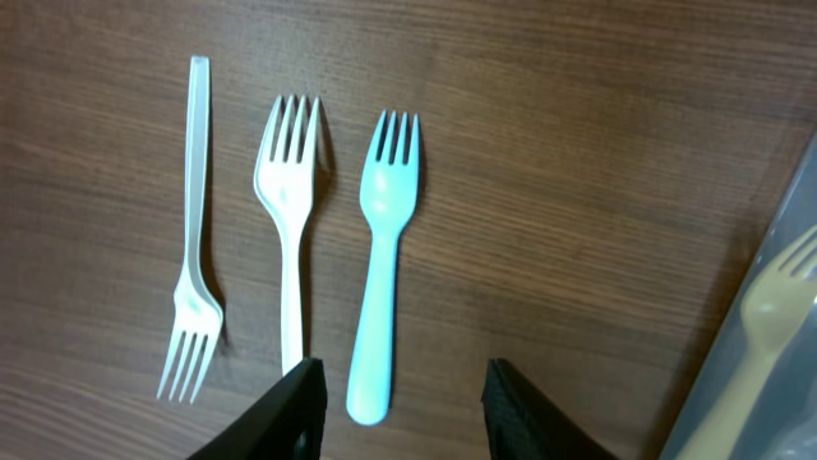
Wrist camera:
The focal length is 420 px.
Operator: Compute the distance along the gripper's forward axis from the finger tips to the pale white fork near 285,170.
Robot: 107 millimeters
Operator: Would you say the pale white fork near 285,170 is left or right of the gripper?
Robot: left
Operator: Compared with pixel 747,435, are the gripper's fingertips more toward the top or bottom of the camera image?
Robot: top
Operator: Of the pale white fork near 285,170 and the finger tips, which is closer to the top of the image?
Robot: the pale white fork near 285,170
